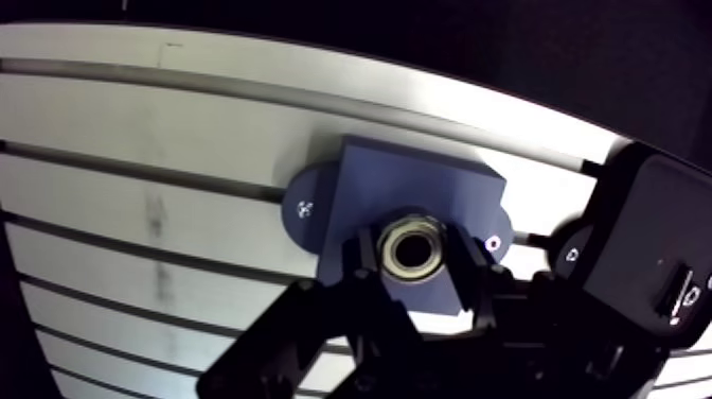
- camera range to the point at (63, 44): 16 centimetres
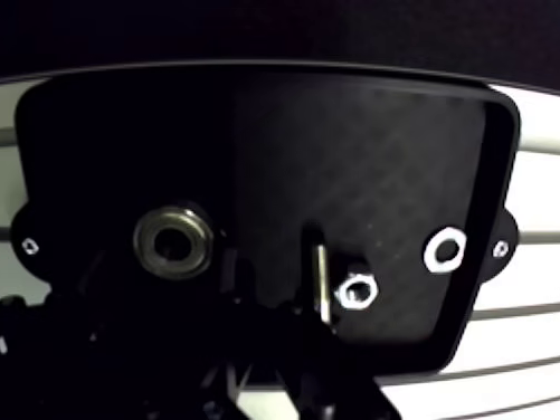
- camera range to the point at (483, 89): 15 centimetres
